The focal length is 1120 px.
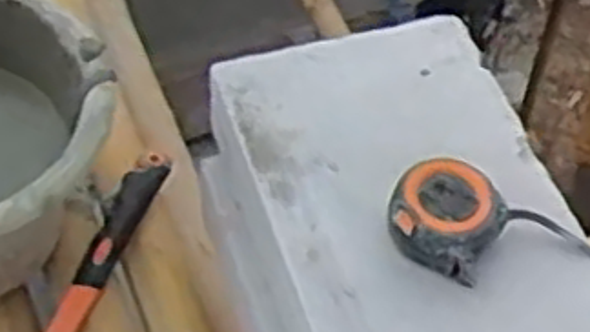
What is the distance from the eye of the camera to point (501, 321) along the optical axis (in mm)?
701

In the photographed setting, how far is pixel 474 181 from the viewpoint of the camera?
0.714 metres

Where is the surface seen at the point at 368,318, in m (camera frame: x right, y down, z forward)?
(0.046, 0.095, 0.695)

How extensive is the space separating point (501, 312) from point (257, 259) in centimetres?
18.7

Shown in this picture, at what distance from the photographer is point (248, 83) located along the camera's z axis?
794 millimetres

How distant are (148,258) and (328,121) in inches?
8.60

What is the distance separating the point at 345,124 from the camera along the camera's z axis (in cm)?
78.4

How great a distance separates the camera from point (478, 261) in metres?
0.706

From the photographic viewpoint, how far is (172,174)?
0.928 m

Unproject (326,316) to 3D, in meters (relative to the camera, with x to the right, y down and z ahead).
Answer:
(0.020, 0.093, 0.689)

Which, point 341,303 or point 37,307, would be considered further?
point 37,307

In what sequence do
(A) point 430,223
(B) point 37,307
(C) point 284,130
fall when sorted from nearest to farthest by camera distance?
1. (A) point 430,223
2. (C) point 284,130
3. (B) point 37,307

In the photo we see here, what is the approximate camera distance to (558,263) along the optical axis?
725 millimetres

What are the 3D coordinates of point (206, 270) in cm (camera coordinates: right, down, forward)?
(-7.5, 8.9, 94.4)

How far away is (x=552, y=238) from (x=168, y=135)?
0.677m

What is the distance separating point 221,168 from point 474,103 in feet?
0.620

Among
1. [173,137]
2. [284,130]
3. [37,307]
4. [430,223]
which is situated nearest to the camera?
[430,223]

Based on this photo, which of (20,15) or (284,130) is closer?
(284,130)

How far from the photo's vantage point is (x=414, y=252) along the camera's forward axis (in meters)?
0.689

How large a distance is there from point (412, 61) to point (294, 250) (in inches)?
7.14

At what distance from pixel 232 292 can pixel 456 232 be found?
307 mm

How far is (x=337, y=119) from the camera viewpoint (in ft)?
2.581

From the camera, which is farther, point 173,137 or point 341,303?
point 173,137
